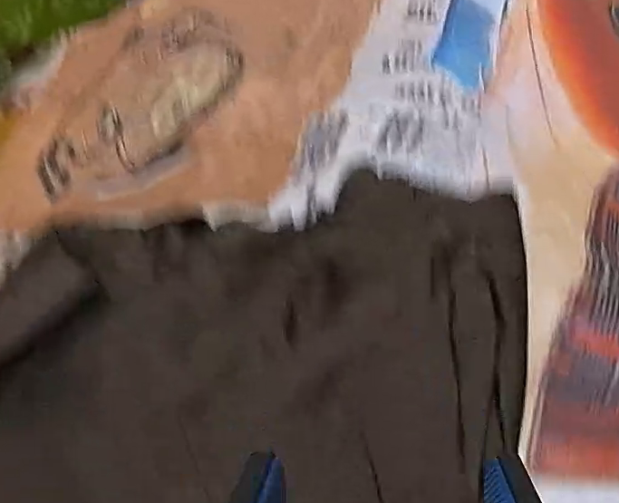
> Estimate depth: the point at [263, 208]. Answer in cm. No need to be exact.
33
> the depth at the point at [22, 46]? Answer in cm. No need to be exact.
118
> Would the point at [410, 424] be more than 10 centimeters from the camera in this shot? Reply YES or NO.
YES
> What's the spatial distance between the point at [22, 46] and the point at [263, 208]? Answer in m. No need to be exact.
1.19
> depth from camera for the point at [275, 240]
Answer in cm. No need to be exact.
28
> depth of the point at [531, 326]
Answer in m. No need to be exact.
0.19
